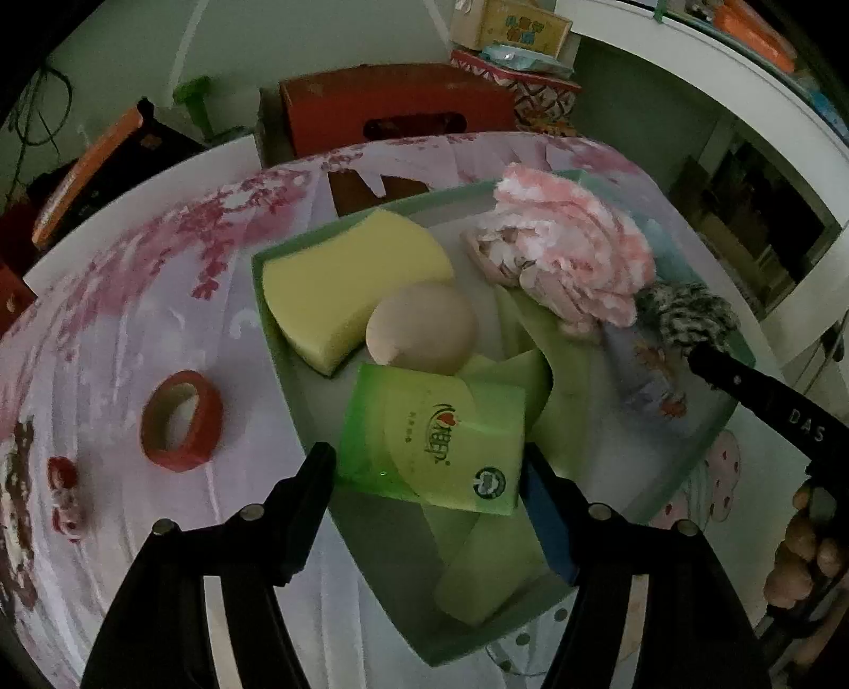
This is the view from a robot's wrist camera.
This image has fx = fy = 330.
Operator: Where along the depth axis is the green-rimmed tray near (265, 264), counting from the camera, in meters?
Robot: Roughly 0.166 meters.
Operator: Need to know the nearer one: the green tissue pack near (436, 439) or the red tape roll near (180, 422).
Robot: The green tissue pack is the nearer one.
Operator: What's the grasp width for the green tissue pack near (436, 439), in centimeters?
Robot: Best guess: 5.7 centimeters.
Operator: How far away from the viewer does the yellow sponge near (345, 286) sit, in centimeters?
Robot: 15.6 centimeters, roughly.
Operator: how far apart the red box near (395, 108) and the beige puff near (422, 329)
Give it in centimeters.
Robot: It's about 36.8 centimeters.
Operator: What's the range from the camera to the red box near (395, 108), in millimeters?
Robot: 324 millimeters.
